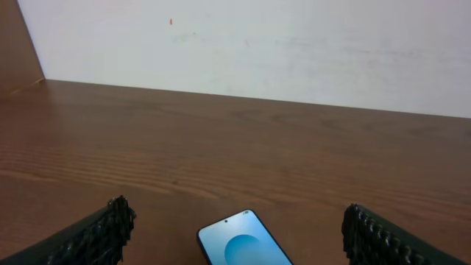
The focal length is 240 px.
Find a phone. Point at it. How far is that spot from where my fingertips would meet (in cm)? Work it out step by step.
Where the fingertips would meet: at (234, 217), depth ≈ 9.5 cm
Phone: at (236, 240), depth ≈ 26.1 cm
Forward = object depth - fingertip depth = 26.1 - 9.5 = 16.6 cm
Right of the fingertips ≈ 0.0 cm
Down from the fingertips ≈ 8.4 cm
Total distance = √(forward² + right² + down²) = √(16.6² + 0.0² + 8.4²) = 18.6 cm
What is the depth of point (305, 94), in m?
0.61
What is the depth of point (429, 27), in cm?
51.5
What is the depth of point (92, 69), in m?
0.61
